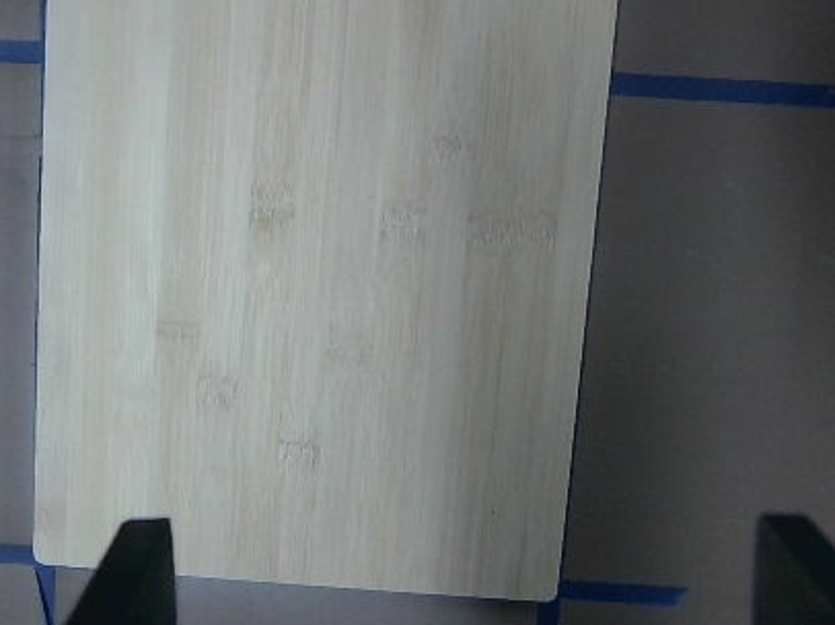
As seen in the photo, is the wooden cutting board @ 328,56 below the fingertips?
no

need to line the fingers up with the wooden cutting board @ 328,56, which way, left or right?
left

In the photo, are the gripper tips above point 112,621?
yes

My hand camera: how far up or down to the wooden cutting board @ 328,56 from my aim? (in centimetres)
9.0 cm up

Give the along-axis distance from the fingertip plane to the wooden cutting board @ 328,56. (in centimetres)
about 26.0 cm

